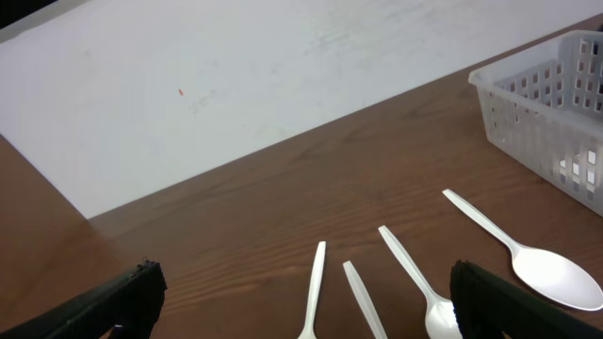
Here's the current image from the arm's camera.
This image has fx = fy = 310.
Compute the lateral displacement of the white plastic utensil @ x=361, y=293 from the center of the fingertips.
5.2 centimeters right
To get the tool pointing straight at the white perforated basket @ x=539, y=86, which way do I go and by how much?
27.4 centimeters right / 0.5 centimeters up
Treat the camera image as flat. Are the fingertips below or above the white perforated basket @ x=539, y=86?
below
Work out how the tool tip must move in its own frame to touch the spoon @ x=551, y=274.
18.0 centimeters right / 9.2 centimeters down / 9.3 centimeters forward
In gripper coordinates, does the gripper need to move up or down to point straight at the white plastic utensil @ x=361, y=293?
down
